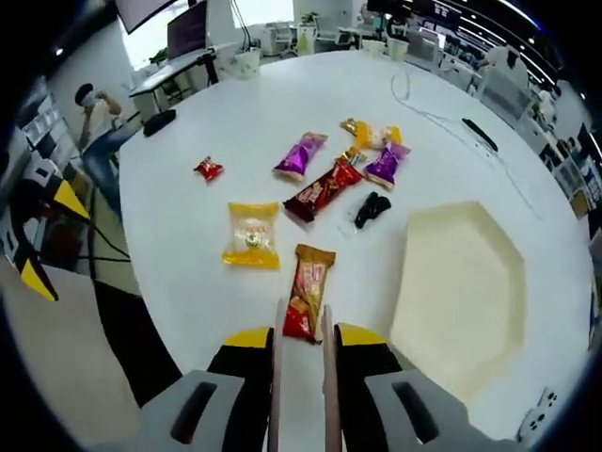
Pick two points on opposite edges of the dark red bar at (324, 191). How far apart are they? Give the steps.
Real size: about 2.8 cm
Edge pixels: (315, 180), (331, 200)
Size in pixels = sqrt((331 - 315)^2 + (200 - 180)^2) = 26 px
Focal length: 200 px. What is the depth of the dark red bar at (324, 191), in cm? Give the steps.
Depth = focal length * real size / size in pixels = 200 * 2.8 / 26 = 21.5 cm
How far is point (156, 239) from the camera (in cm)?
20.1
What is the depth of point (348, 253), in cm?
18.5
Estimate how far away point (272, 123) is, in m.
0.29
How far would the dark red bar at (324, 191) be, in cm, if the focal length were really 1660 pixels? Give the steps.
Depth = focal length * real size / size in pixels = 1660 * 2.8 / 26 = 178.8 cm
